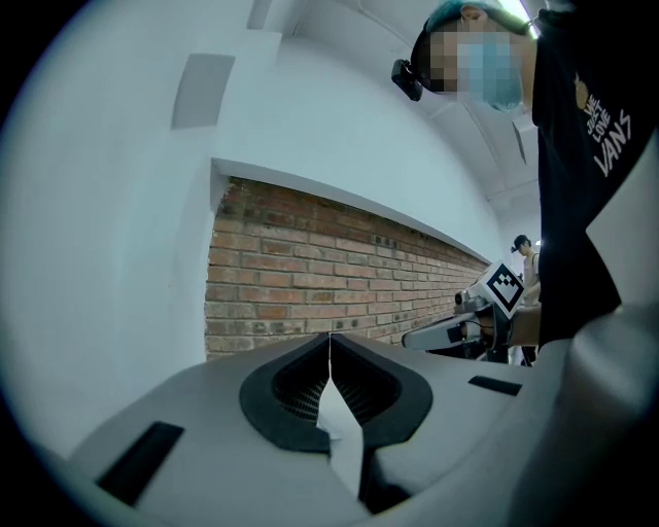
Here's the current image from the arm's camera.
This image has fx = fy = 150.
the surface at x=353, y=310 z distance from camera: 693 mm
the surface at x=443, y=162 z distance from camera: 1140 mm
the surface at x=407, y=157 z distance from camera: 809 mm
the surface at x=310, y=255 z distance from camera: 628 mm
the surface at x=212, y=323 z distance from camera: 432 mm
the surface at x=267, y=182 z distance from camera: 518 mm
